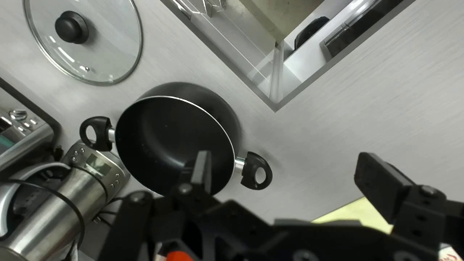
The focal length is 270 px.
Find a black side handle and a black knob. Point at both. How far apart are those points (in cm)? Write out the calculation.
Black side handle: pixel (255, 162), depth ≈ 48.3 cm
Black knob: pixel (71, 28), depth ≈ 47.5 cm
Difference across the image ≈ 40.7 cm
Depth difference = 48.3 - 47.5 = 0.8 cm
Distance = sqrt(difference across the image^2 + depth difference^2) = sqrt(40.7^2 + 0.8^2) = 40.7 cm
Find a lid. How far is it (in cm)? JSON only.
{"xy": [86, 31], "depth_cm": 49.6}
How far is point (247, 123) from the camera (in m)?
0.568
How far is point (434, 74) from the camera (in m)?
0.459
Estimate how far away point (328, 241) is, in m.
0.089
